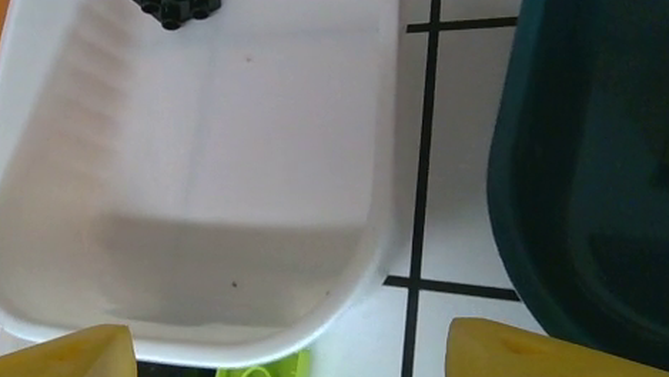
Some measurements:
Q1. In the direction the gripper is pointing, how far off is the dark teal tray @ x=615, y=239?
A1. That'd be 7.3 centimeters.

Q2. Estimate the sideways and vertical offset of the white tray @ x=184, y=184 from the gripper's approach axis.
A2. To line the gripper up with the white tray @ x=184, y=184 in its own frame, it should move 4.2 centimeters to the left and 5.4 centimeters down.

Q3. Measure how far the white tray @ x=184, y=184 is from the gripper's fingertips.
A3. Distance is 16.1 centimeters.

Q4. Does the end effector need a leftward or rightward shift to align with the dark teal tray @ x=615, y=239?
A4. Right, that's it.

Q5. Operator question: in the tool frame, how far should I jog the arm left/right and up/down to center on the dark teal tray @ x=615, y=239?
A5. Move the gripper 10.3 centimeters to the right and 3.0 centimeters down.

